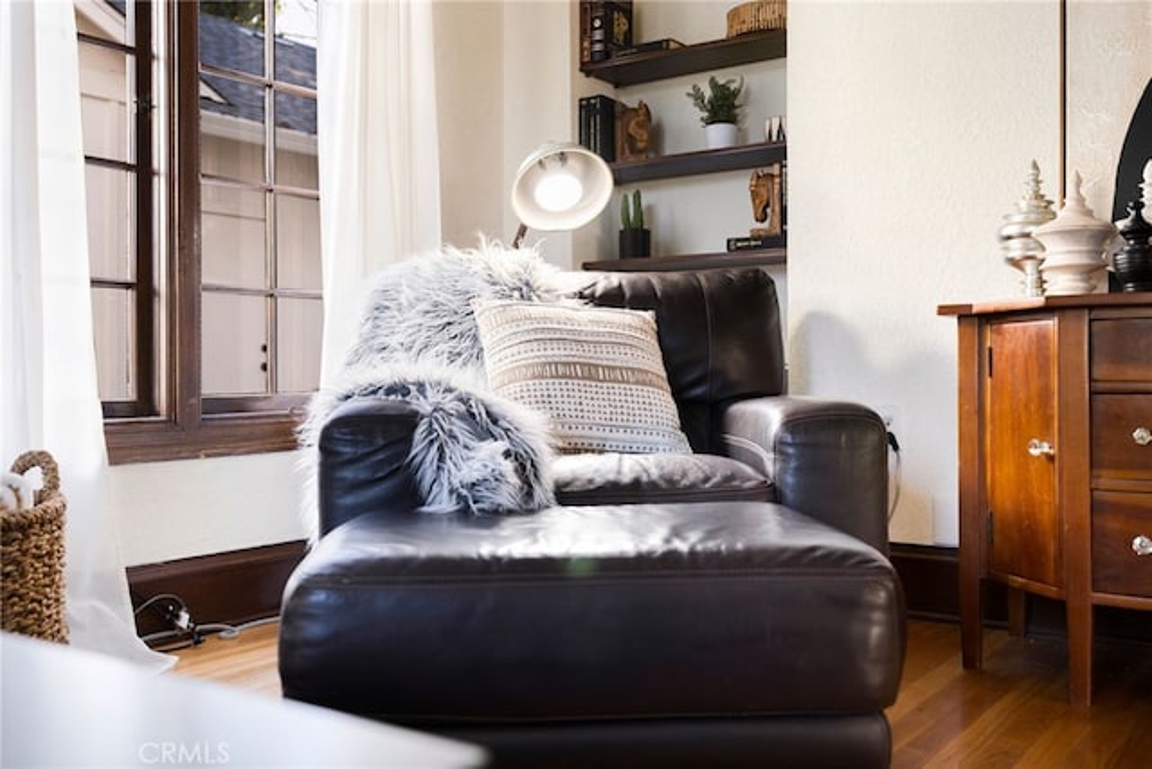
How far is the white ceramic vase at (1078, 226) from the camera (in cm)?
209.8
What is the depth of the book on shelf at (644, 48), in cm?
323.4
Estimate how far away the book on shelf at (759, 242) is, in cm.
307.7
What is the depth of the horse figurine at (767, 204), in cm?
307.8
